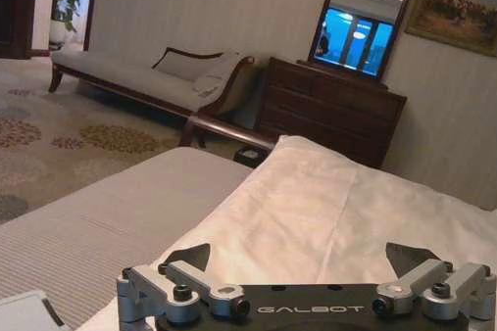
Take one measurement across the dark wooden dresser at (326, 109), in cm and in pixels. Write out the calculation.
True size ≈ 113.3 cm
Opposite edges: (262, 90), (394, 130)
Size in pixels = √((394 − 262)² + (130 − 90)²) = 138 px
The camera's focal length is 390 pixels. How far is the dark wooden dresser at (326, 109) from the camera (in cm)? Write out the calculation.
Depth = focal length × true size ÷ size in pixels = 390 × 113.3 ÷ 138 = 320.2 cm
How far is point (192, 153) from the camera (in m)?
1.777
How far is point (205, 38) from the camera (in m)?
3.795
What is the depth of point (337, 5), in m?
3.415
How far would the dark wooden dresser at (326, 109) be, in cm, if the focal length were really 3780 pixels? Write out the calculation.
Depth = focal length × true size ÷ size in pixels = 3780 × 113.3 ÷ 138 = 3103.4 cm
